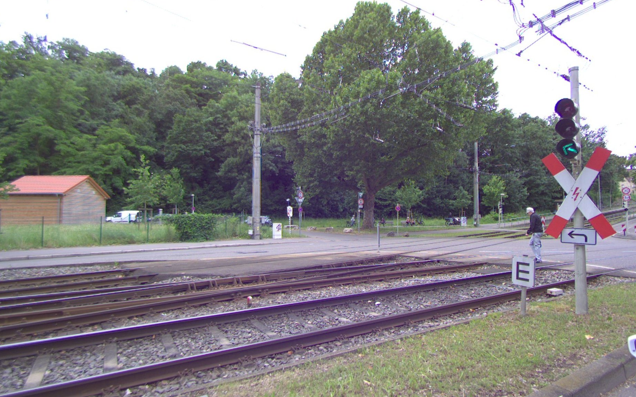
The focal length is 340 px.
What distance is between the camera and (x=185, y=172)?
4962 centimetres

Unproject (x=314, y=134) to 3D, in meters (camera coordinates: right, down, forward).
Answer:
(-0.34, -5.72, 31.64)

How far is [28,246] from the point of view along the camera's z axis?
1693cm

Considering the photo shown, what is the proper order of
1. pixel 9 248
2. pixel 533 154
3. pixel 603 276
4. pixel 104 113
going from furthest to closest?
pixel 533 154 > pixel 104 113 > pixel 9 248 > pixel 603 276

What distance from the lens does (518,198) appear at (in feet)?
189

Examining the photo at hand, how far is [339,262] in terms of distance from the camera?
11.4 metres

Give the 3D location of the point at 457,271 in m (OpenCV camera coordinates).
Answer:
(4.15, 2.09, 10.04)

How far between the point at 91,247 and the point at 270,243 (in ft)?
29.6

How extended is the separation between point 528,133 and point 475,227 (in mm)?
35151

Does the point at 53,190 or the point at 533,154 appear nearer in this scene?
the point at 53,190

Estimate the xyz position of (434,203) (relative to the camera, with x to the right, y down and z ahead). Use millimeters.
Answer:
(20151, 779, 58746)

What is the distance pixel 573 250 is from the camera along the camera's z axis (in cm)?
1436

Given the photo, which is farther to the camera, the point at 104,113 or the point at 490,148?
the point at 490,148

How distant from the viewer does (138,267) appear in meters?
9.91

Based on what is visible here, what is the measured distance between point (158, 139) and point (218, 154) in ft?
41.2

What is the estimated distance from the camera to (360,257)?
12377 mm

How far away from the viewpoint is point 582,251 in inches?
559

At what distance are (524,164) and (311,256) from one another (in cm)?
6191

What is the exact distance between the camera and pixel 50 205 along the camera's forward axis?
28.9 metres

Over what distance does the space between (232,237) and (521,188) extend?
52.3 meters

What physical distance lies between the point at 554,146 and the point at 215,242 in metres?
72.3

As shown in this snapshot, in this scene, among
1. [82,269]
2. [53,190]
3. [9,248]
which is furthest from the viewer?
[53,190]
